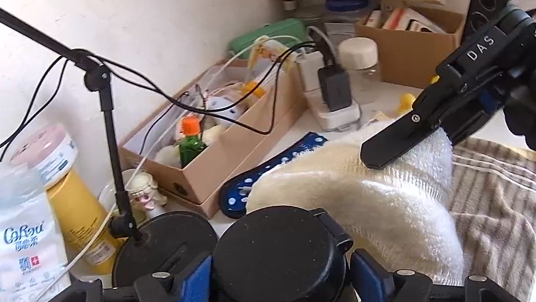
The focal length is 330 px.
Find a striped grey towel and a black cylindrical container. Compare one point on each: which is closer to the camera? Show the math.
Striped grey towel: pixel (501, 192), depth ≈ 35.5 cm
Black cylindrical container: pixel (280, 282), depth ≈ 11.3 cm
Depths: 11.3 < 35.5
Closer: black cylindrical container
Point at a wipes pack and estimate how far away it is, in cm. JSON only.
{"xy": [3, 202], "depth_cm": 22.0}
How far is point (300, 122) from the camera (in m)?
0.558
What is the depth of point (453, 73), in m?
0.152
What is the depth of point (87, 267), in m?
0.412
